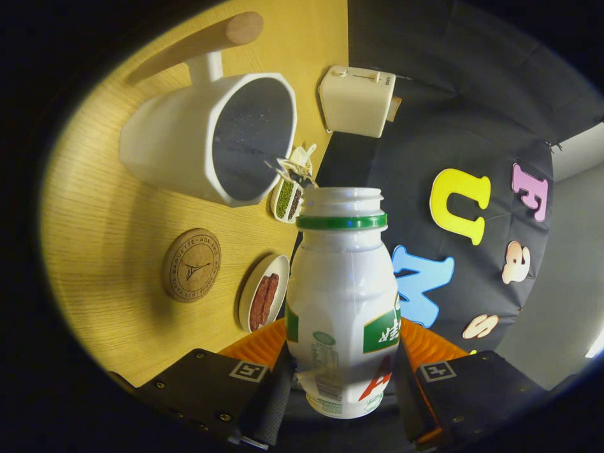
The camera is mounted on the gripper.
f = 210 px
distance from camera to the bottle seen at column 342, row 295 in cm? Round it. Roughly 8 cm.
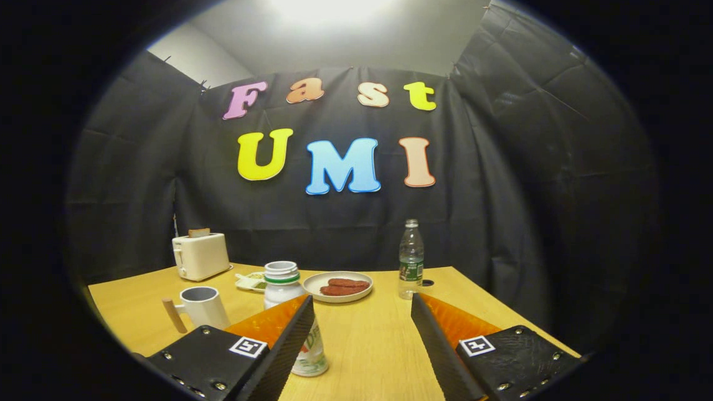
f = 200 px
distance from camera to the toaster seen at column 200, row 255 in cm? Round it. Roughly 51 cm.
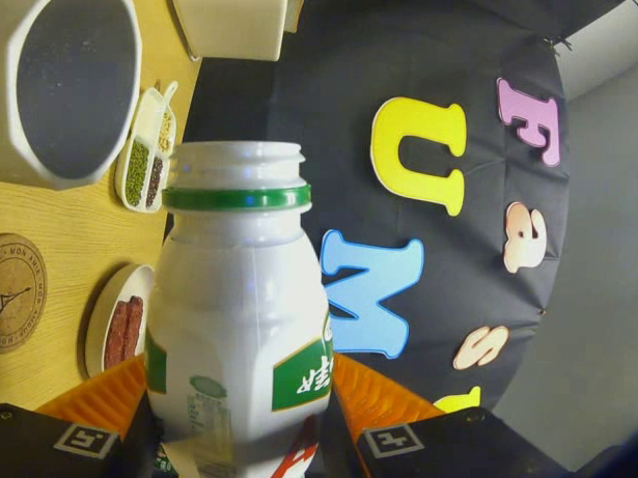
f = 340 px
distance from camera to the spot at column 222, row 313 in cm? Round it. Roughly 8 cm.
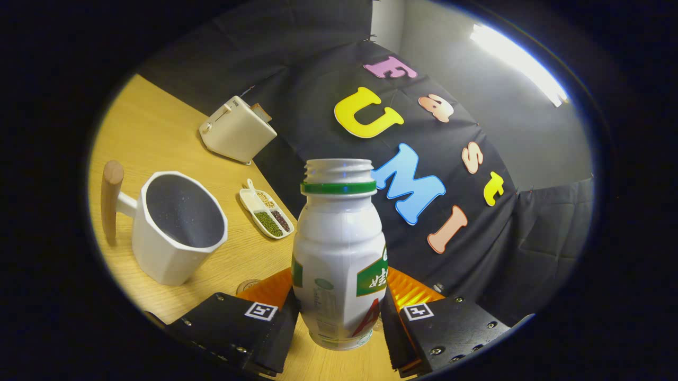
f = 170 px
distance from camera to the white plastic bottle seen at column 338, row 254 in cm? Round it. Roughly 8 cm.
